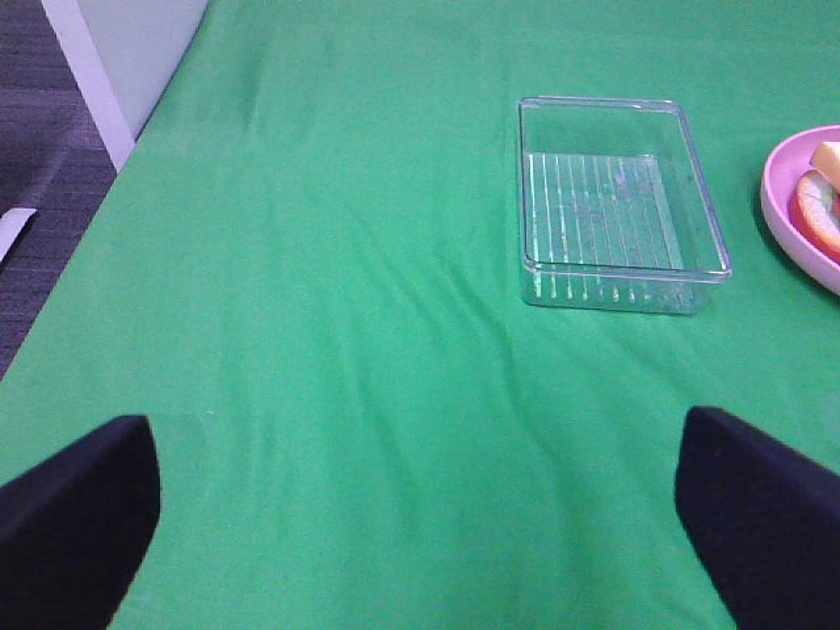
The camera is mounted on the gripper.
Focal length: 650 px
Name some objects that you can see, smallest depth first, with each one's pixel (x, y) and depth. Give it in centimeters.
1. bread: [814, 209], 49.3 cm
2. pink bowl: [788, 162], 53.6 cm

